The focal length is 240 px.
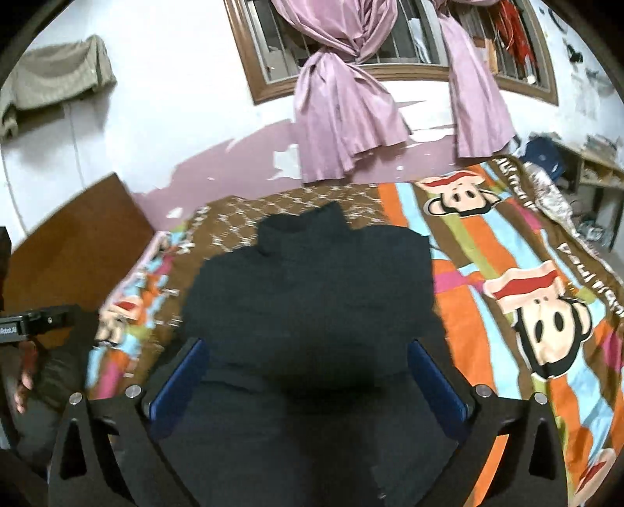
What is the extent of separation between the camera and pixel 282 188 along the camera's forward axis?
3.546 feet

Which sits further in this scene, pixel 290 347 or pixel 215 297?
pixel 215 297

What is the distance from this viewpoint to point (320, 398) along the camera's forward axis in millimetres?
301

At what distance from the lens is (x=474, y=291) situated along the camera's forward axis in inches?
14.24

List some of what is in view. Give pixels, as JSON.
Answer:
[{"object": "bright cartoon-monkey cover", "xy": [538, 312]}]

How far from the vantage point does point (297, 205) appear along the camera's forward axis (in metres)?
0.882

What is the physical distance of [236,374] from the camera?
0.343 meters

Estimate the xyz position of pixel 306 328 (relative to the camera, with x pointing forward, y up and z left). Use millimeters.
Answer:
(369, -89, 3)

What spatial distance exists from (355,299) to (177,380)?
336 mm

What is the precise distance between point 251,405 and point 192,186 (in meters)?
1.112

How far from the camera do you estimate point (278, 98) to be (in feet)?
2.660

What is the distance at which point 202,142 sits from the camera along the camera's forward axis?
3.047ft

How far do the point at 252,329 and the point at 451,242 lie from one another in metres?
0.557

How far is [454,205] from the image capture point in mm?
707

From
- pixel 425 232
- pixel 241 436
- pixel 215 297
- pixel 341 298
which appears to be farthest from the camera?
pixel 425 232

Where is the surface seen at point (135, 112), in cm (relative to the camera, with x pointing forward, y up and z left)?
(77.7, 81.4, 89.0)

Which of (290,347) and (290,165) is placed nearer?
(290,347)

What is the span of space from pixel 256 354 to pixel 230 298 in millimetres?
154
